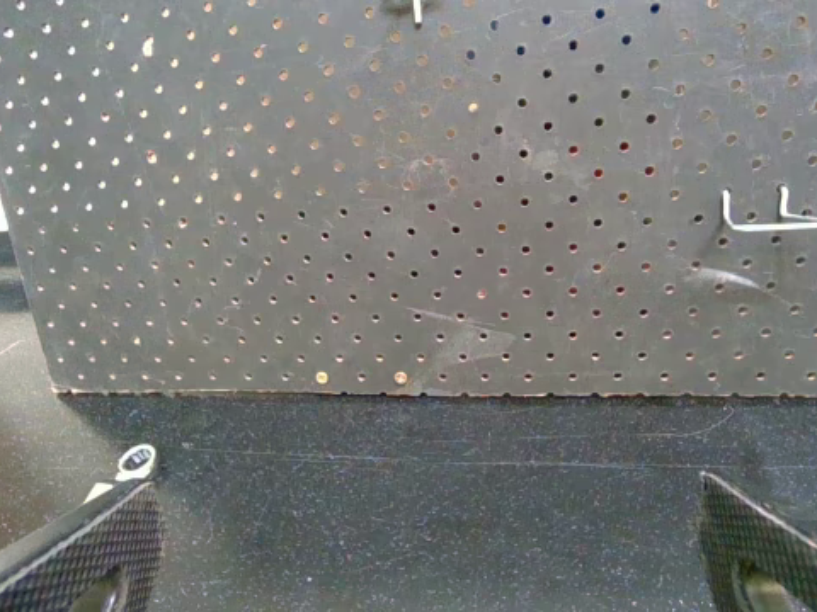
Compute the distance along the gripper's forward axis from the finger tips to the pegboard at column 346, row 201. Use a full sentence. In the pointing direction, the distance still to close between the jaws and the pegboard at column 346, row 201 is 23.7 cm.
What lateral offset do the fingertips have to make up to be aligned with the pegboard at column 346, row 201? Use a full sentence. To be in line with the pegboard at column 346, row 201, the fingertips should slide 5.6 cm left.
